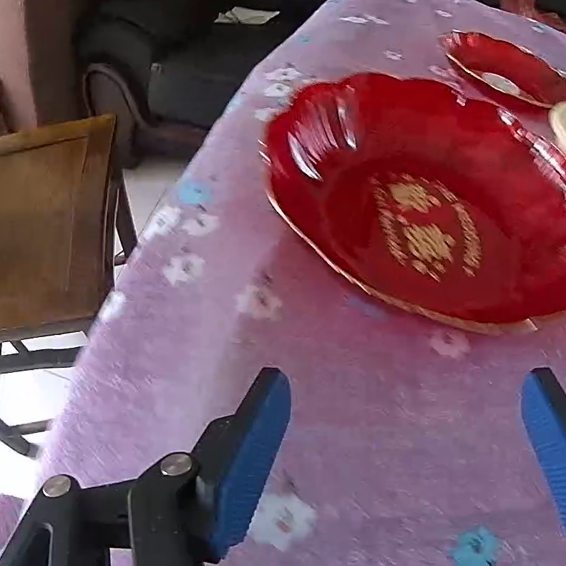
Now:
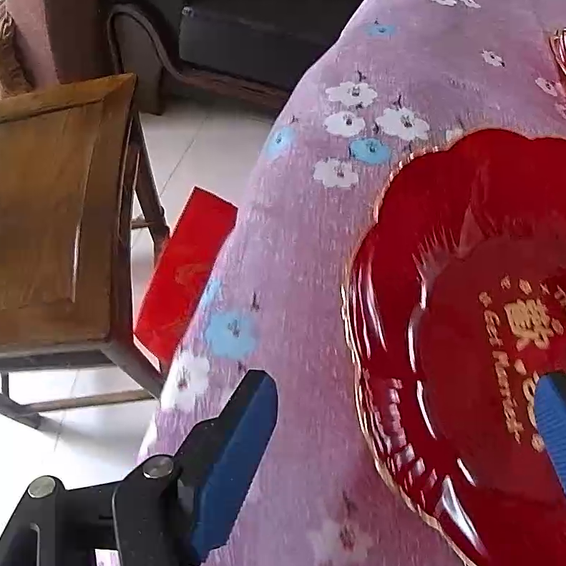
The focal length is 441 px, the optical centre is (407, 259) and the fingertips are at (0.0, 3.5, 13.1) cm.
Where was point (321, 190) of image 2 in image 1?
[259, 123]
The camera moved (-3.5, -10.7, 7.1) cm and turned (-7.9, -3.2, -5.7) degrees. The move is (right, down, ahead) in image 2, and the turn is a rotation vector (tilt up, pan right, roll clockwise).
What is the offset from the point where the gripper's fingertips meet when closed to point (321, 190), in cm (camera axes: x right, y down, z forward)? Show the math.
In image 1: (259, 123)
Lens distortion: too large to triangulate
Depth ≈ 19.5 cm
Right of the camera = (x - centre x) * depth / focal length = (321 - 407) * 19.5 / 441 = -3.8 cm
Down from the camera = (y - centre y) * depth / focal length = (190 - 259) * 19.5 / 441 = -3.1 cm
From the fingertips = (right, down, depth) - fingertips = (-3.8, -3.1, 19.5) - (0.0, 3.5, 13.1) = (-3.8, -6.6, 6.4) cm
Between the fingers? no
